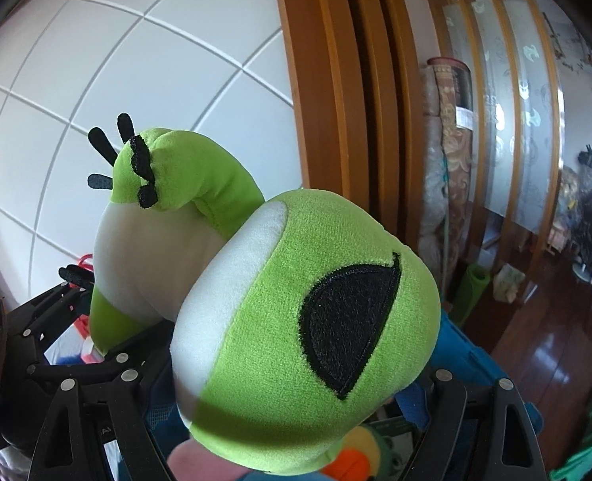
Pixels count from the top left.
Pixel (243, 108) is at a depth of 26.3 inches.
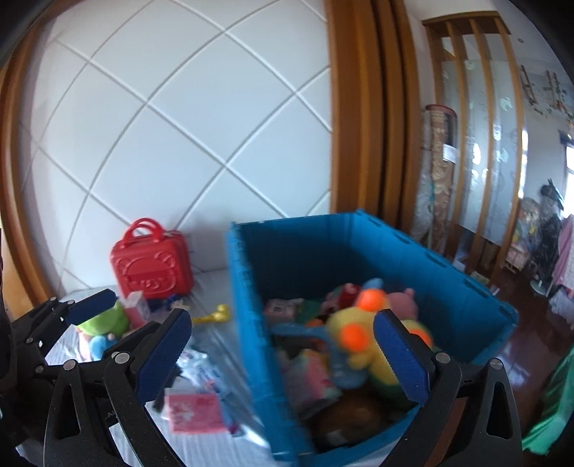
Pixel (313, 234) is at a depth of 25.6 inches.
